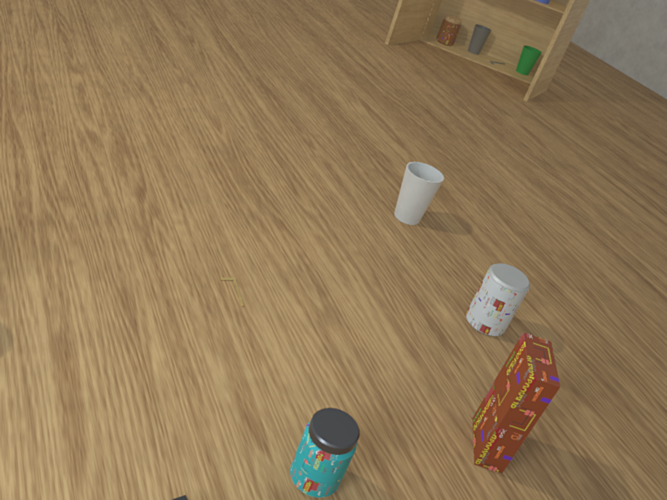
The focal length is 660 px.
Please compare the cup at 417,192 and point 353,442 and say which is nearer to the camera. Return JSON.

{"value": "point 353,442"}

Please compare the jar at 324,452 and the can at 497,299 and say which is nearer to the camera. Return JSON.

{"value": "jar"}

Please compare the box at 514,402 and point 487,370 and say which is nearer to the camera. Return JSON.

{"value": "box at 514,402"}

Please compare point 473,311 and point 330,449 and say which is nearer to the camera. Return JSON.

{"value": "point 330,449"}

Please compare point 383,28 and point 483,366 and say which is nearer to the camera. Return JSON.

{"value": "point 483,366"}

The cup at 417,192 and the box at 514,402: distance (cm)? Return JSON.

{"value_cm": 60.0}

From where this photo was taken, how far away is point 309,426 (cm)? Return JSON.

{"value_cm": 75.9}

